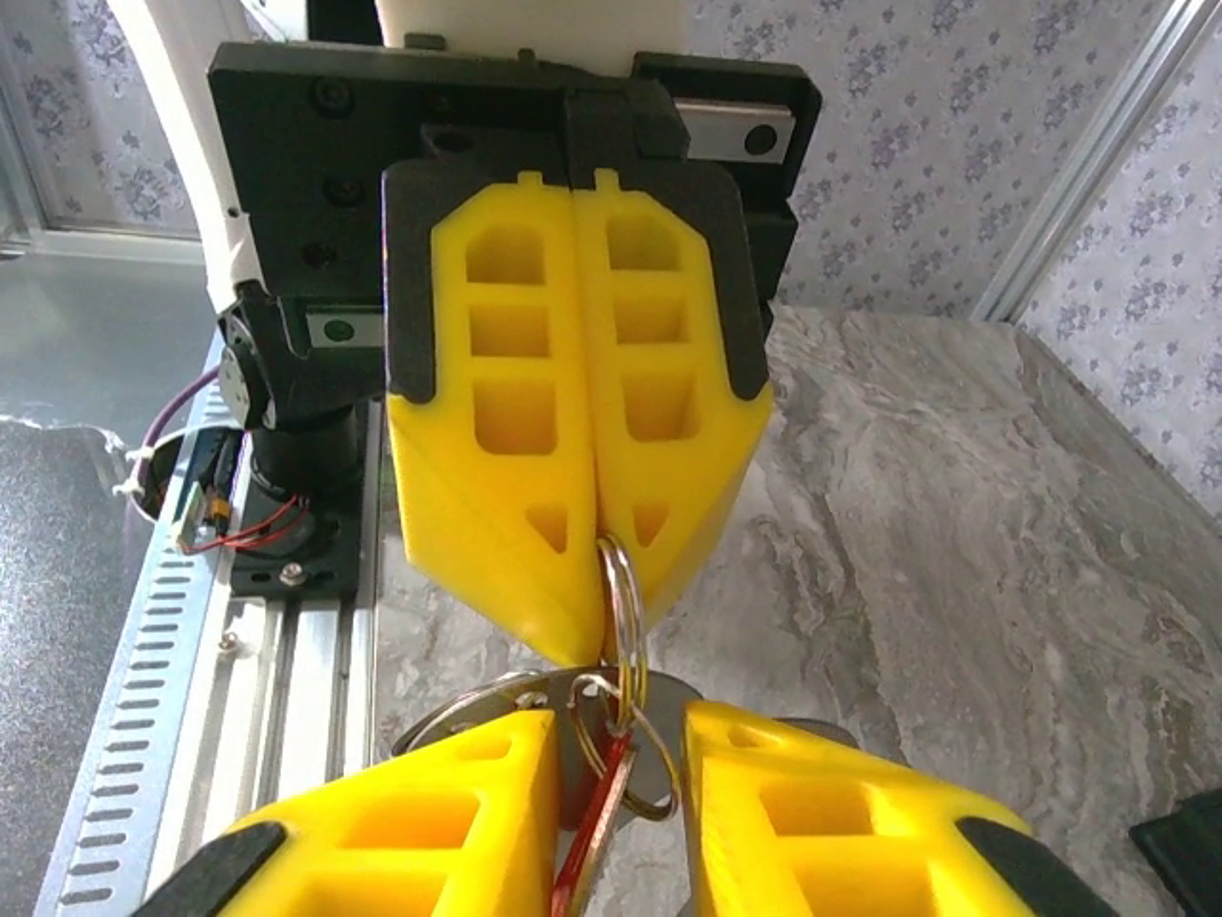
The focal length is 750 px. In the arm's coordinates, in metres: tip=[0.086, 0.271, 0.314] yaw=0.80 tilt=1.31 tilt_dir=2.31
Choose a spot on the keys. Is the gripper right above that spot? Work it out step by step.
Keys: at (615, 761)
Where the gripper would land: (621, 741)
Error right in the image ≈ -0.001 m
Error up in the image ≈ -0.002 m
Image right, in the arm's axes = (cos(yaw), sin(yaw)) = (cos(0.80), sin(0.80)) = (0.697, 0.717)
Image up, in the arm's axes = (-sin(yaw), cos(yaw)) = (-0.717, 0.697)
Move = error right * image right + error up * image up = -0.001 * (0.697, 0.717) + (-0.002) * (-0.717, 0.697) = (0.001, -0.002) m
Goal = tip + move = (0.086, 0.271) + (0.001, -0.002) = (0.087, 0.269) m
Length of the move = sqrt(0.001^2 + (-0.002)^2) = 0.002 m
Lined up (within 0.02 m)? 0.002 < 0.02, so yes
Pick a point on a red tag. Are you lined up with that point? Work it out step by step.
Red tag: at (596, 822)
Where the gripper would land: (621, 741)
Error right in the image ≈ -0.002 m
Error up in the image ≈ -0.008 m
Image right, in the arm's axes = (cos(yaw), sin(yaw)) = (cos(0.80), sin(0.80)) = (0.697, 0.717)
Image up, in the arm's axes = (-sin(yaw), cos(yaw)) = (-0.717, 0.697)
Move = error right * image right + error up * image up = -0.002 * (0.697, 0.717) + (-0.008) * (-0.717, 0.697) = (0.004, -0.007) m
Goal = tip + move = (0.086, 0.271) + (0.004, -0.007) = (0.090, 0.264) m
Length of the move = sqrt(0.004^2 + (-0.007)^2) = 0.008 m
Lined up (within 0.02 m)? 0.008 < 0.02, so yes
